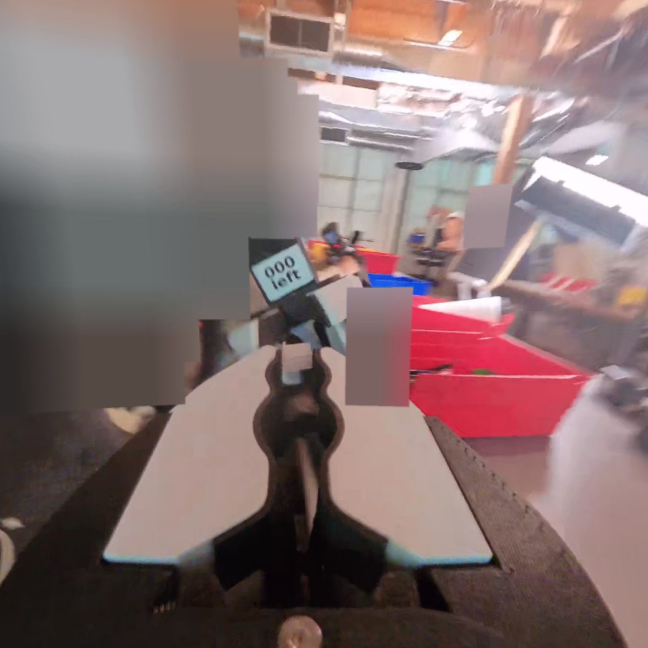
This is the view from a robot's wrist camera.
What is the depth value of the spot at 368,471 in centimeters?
7.6 cm.

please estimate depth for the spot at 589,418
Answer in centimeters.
68.0 cm.

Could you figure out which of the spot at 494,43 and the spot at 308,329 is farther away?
The spot at 494,43.

